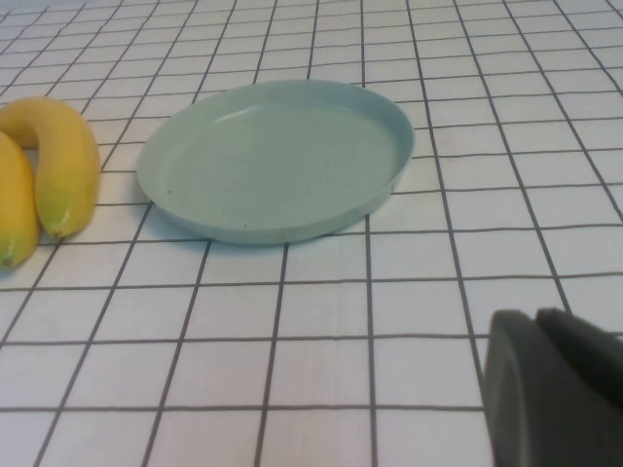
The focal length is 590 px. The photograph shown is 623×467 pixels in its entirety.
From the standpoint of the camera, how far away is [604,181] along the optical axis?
37.8 centimetres

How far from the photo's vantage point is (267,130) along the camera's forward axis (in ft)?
1.479

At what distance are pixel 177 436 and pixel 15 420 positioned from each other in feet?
0.261

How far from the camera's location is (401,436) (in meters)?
0.252

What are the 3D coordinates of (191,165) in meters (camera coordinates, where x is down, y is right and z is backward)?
(-0.057, -0.084, -0.422)

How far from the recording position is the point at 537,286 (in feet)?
1.025

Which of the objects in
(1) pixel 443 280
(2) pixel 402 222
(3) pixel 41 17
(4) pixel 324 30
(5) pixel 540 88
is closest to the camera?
(1) pixel 443 280

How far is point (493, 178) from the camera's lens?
1.276 feet

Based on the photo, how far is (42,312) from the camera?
1.078 ft

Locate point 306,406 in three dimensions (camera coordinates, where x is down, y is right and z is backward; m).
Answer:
(0.072, -0.002, -0.267)

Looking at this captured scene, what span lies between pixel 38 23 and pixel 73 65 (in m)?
0.157

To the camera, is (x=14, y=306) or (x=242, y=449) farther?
(x=14, y=306)

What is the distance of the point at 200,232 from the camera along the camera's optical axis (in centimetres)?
35.7

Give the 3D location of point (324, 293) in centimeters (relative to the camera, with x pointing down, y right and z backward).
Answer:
(2.6, 0.8, -32.1)

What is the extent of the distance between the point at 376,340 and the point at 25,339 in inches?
7.24

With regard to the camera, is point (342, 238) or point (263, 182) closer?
point (342, 238)

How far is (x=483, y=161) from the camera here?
404mm

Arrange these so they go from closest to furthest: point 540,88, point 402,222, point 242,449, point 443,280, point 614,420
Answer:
point 614,420
point 242,449
point 443,280
point 402,222
point 540,88

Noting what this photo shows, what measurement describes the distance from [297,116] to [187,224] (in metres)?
0.152

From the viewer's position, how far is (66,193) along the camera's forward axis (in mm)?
357

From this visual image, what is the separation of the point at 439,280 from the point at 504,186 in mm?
99

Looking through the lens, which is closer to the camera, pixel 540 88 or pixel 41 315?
pixel 41 315

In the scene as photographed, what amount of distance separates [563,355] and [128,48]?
612mm
